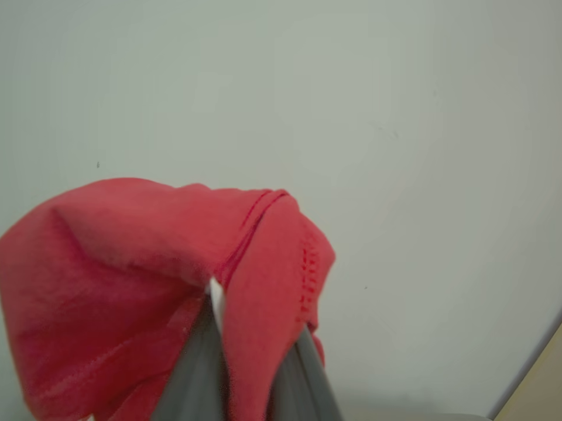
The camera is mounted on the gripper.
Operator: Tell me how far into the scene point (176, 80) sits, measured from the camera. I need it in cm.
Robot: about 39cm
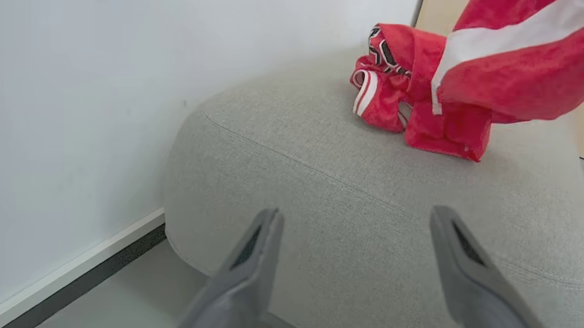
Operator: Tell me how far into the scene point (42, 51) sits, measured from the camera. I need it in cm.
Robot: about 44cm
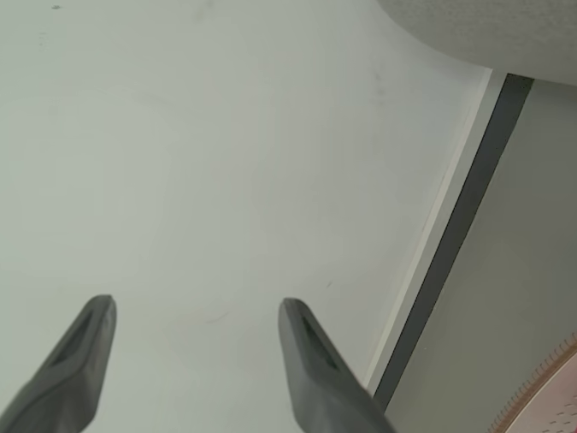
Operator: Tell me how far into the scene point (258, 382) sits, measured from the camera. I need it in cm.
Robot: about 73cm
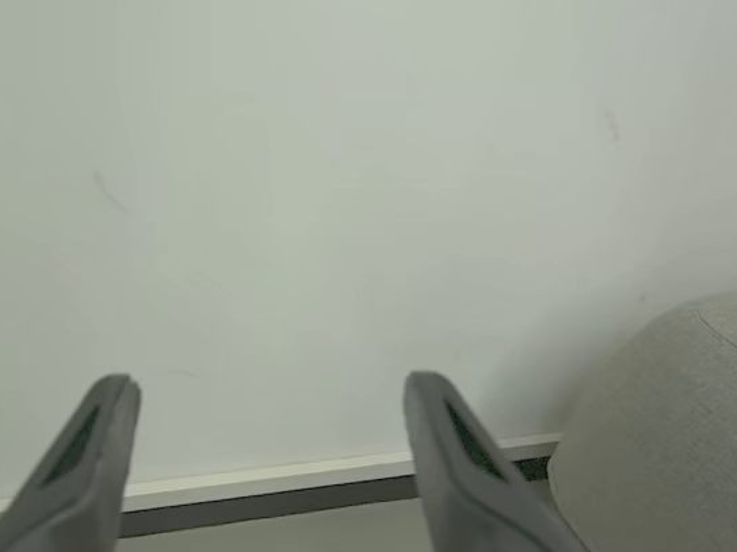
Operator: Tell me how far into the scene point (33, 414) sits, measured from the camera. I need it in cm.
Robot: about 52cm
